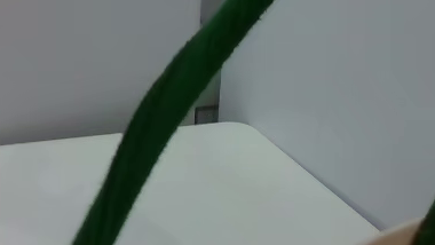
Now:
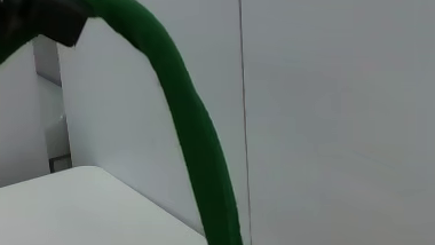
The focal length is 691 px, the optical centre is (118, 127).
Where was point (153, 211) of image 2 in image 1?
[311, 185]
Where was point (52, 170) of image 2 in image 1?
[196, 119]
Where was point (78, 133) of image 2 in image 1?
[231, 85]
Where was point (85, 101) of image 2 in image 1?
[247, 53]
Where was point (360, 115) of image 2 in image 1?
out of view
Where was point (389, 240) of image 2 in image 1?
out of view
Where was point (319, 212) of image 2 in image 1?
out of view
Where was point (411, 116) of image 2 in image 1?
out of view
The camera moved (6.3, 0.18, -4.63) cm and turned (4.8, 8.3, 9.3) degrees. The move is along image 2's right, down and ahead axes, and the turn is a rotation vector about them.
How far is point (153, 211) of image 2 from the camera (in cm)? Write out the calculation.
Match in image 1: (311, 185)
Lens distortion: small
Without the rotation = (311, 185) rotated by (-4.8, -8.3, -9.3) degrees = (219, 218)
Disparity in x = 219 - 153 = 66 px
Pixels from centre = 219 - 118 = 101 px
Depth = (focal length * move right - pixels from centre * move ahead) / disparity = (691 * 6.3 - 101 * (-4.63)) / 66 = (4353.3 - (-467.63)) / 66 = 4820.93 / 66 = 73.0 cm
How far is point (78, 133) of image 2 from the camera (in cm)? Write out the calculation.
Match in image 1: (231, 85)
Lens distortion: small
Without the rotation = (231, 85) rotated by (-4.8, -8.3, -9.3) degrees = (127, 134)
Disparity in x = 127 - 78 = 49 px
Pixels from centre = 127 - 118 = 9 px
Depth = (focal length * move right - pixels from centre * move ahead) / disparity = (691 * 6.3 - 9 * (-4.63)) / 49 = (4353.3 - (-41.67)) / 49 = 4394.97 / 49 = 89.7 cm
